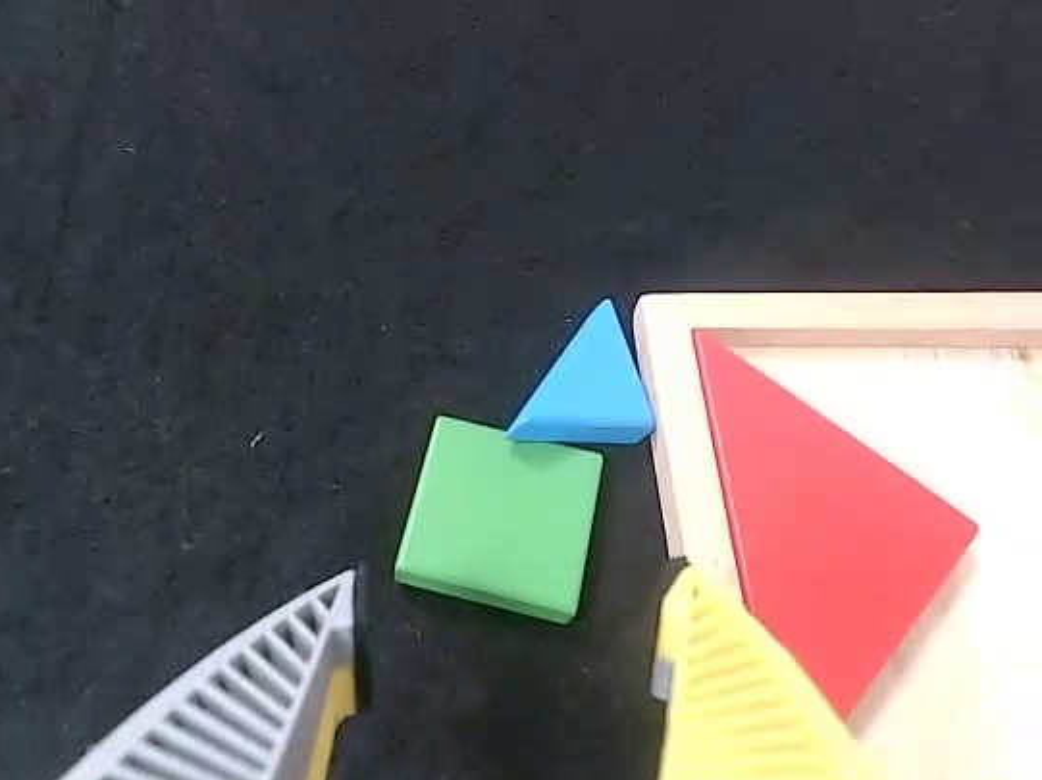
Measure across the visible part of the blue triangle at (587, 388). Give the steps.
Physical size: about 2.5 cm
Edges: (553, 364), (649, 432)
Size in the image = sqrt((649 - 553)^2 + (432 - 364)^2) = 118 px
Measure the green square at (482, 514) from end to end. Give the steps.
Physical size: about 3.4 cm
Edges: (414, 497), (588, 540)
Size in the image = sqrt((588 - 414)^2 + (540 - 497)^2) = 179 px
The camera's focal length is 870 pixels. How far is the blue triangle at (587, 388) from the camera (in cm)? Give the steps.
Depth = focal length * physical size / size in the image = 870 * 2.5 / 118 = 18.4 cm
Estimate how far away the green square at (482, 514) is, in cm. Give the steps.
Depth = focal length * physical size / size in the image = 870 * 3.4 / 179 = 16.5 cm
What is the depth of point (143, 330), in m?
0.197
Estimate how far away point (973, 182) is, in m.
0.220
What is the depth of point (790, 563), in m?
0.166
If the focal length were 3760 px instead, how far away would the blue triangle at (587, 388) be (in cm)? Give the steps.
Depth = focal length * physical size / size in the image = 3760 * 2.5 / 118 = 79.7 cm
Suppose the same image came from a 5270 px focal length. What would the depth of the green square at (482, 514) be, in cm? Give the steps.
Depth = focal length * physical size / size in the image = 5270 * 3.4 / 179 = 100.1 cm
